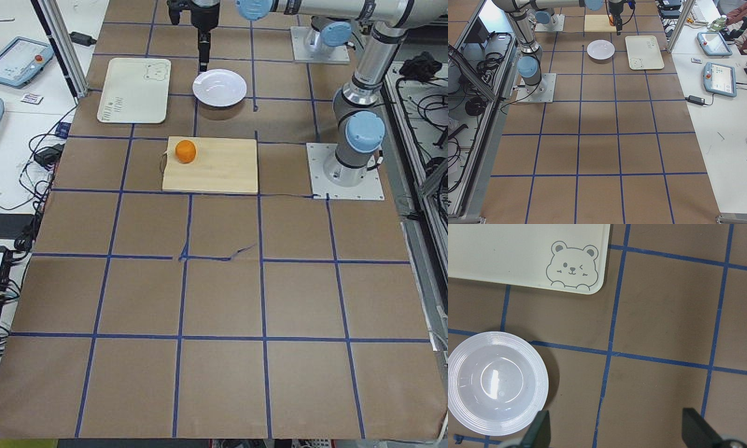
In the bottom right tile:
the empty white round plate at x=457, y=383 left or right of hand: left
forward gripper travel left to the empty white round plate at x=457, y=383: 11.8 in
